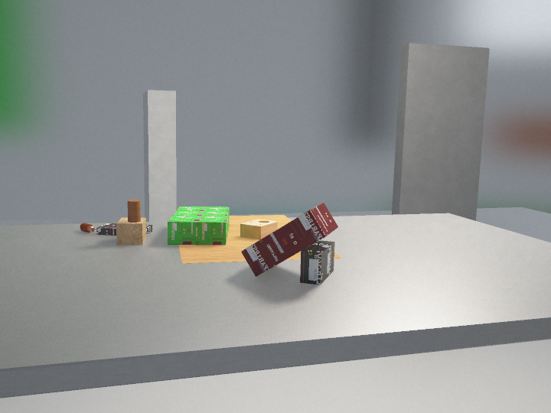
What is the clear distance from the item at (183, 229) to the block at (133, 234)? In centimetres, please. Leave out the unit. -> 4.7
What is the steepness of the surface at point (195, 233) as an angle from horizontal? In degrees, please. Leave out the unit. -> 90
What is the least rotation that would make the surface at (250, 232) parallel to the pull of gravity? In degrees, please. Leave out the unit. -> 0
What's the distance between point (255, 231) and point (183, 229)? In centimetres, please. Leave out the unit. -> 15.0
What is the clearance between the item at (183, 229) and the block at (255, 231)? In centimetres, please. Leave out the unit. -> 2.6
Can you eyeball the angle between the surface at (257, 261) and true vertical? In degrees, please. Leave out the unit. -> 0
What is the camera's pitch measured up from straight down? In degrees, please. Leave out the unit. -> 81
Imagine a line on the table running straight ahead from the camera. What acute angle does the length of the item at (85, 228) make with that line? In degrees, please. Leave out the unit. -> 48
